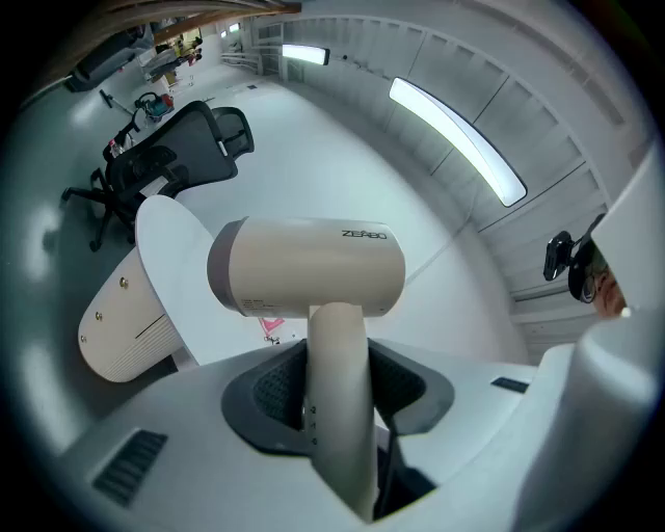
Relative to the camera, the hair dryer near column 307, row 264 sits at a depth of 9.5 cm.
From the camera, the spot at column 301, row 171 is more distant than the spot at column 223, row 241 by 104.0 cm.
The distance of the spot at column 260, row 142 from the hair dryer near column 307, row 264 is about 177.0 cm.
